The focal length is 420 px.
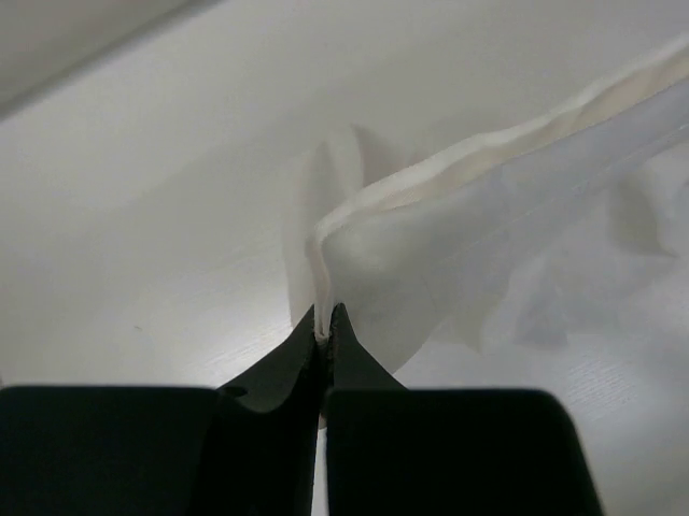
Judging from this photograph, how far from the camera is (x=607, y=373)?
403mm

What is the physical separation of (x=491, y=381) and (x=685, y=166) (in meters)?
0.28

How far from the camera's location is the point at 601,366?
0.40 m

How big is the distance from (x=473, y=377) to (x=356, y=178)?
227 mm

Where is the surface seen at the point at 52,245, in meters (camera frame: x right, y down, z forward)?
(-0.311, -0.018, 0.446)

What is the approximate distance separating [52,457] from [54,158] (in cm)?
52.9

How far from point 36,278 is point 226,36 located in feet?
1.08

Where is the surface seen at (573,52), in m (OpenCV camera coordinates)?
(0.235, -0.216, 0.430)

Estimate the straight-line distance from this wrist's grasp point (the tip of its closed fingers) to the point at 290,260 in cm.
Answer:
28.5

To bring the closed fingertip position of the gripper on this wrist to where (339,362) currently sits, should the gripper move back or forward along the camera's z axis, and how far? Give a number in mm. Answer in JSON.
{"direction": "back", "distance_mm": 59}

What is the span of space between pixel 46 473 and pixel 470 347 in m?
0.41

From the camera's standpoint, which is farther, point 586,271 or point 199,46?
point 199,46

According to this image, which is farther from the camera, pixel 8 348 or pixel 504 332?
pixel 8 348

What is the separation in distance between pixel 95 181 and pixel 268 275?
8.49 inches

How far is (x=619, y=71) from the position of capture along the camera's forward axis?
42.5 cm

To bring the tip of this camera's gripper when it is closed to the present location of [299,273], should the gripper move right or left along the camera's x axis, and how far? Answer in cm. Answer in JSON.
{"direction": "left", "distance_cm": 3.9}

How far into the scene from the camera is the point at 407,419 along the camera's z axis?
0.03 metres

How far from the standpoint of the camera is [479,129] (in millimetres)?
429

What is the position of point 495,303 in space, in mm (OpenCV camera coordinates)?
(145, 40, 404)

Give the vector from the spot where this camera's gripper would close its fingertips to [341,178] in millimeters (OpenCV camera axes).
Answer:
(3, -101, 282)

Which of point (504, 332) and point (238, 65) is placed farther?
point (238, 65)

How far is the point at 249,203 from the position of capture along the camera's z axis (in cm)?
43.7

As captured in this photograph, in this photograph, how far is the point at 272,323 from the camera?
42.6cm

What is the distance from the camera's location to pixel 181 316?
432 mm

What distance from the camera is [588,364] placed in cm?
40.3
